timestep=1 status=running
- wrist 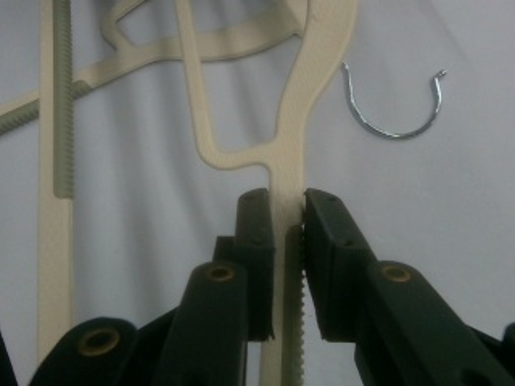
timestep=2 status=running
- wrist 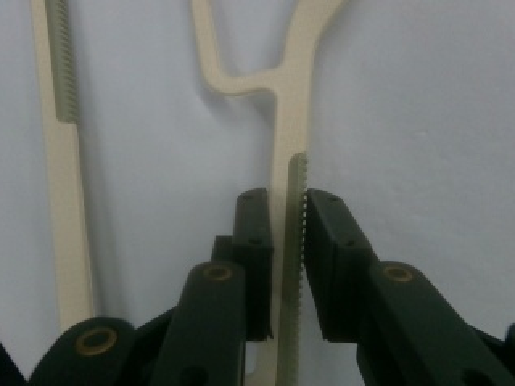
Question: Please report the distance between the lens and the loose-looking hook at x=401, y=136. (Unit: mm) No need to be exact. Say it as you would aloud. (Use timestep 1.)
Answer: one hundred seventy millimetres

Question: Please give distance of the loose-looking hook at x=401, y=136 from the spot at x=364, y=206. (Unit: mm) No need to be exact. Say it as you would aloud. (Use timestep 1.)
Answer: forty millimetres

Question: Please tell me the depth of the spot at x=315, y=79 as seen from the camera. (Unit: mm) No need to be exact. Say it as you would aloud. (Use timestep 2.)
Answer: one hundred twenty-one millimetres

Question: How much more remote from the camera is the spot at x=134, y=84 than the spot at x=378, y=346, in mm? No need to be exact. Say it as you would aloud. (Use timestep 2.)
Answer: fifty-nine millimetres

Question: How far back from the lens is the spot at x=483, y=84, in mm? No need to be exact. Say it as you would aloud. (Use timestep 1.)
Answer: one hundred eighty millimetres

